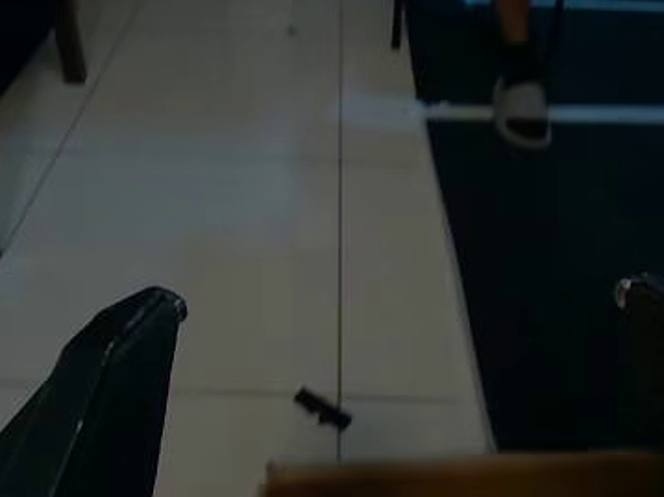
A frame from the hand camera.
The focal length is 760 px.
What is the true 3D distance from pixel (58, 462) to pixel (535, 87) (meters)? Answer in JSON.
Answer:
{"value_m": 1.471}
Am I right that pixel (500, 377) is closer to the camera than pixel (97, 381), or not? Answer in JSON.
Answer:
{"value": false}
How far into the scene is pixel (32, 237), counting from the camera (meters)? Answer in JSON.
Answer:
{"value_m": 1.184}
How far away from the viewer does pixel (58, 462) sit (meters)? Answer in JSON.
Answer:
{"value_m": 0.073}
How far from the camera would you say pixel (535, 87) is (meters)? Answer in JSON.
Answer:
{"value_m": 1.442}
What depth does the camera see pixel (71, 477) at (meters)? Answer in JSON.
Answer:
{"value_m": 0.074}
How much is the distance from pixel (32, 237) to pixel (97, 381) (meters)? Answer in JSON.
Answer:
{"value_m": 1.191}
